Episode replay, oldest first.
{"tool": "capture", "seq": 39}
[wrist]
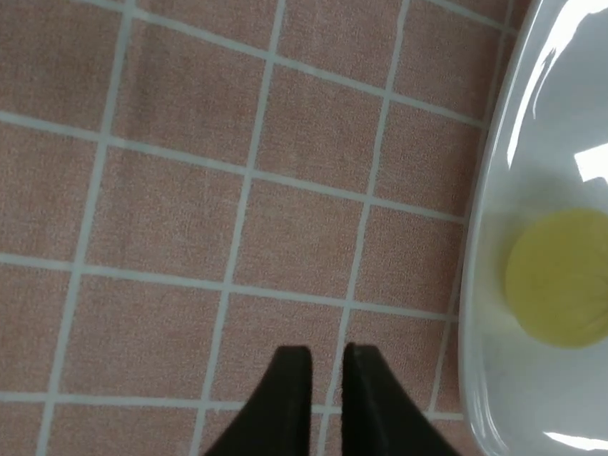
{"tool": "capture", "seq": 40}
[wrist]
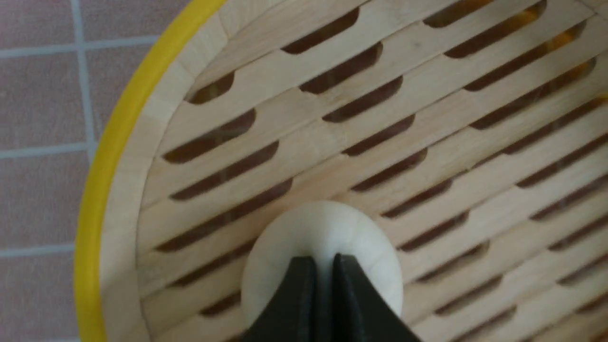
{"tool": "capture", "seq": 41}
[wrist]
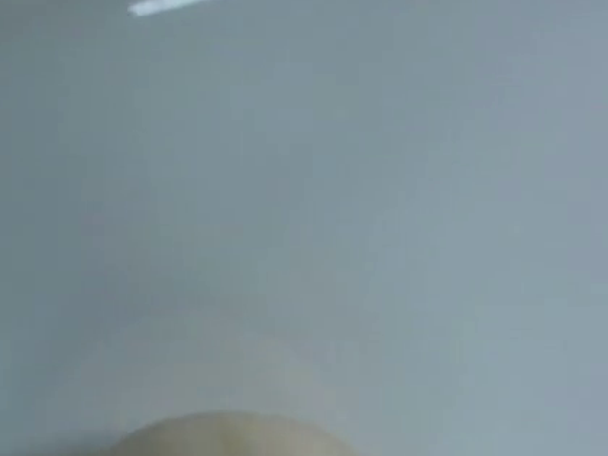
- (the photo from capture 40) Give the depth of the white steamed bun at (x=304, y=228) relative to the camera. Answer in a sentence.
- I'd say 4.8 in.
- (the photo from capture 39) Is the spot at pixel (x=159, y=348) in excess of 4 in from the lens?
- yes
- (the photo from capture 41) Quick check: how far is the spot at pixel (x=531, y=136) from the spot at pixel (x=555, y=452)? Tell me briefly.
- About 1.6 in.
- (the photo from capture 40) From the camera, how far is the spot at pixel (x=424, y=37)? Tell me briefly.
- Estimated at 5.8 in.
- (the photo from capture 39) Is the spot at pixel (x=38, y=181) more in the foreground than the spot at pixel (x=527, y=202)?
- yes
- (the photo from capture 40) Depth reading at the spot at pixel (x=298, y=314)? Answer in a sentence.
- The camera is 3.3 in from the spot at pixel (x=298, y=314).
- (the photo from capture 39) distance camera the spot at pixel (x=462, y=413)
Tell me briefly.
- Estimated at 9.9 in.
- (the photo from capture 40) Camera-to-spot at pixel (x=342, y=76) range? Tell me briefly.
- 5.7 in, roughly.
